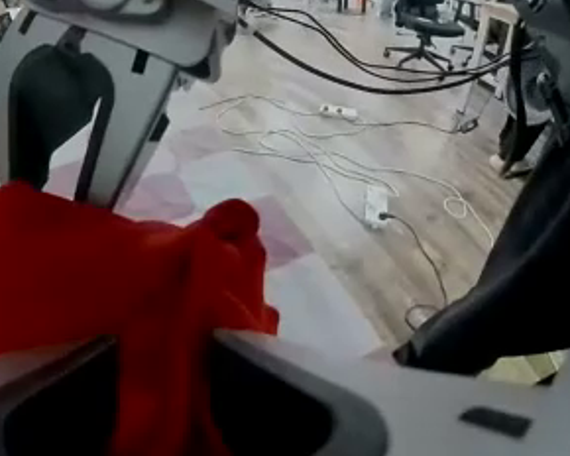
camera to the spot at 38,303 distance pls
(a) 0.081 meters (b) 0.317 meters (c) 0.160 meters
(a) 0.081 meters
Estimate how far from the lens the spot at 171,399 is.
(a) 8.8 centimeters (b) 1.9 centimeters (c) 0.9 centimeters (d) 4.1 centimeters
(a) 8.8 centimeters
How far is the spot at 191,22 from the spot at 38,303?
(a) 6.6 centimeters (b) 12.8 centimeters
(b) 12.8 centimeters
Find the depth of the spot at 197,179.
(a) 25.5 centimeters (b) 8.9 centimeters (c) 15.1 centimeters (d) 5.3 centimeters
(a) 25.5 centimeters
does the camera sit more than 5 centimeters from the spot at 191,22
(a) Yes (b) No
(a) Yes
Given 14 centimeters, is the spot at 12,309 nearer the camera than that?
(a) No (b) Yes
(b) Yes
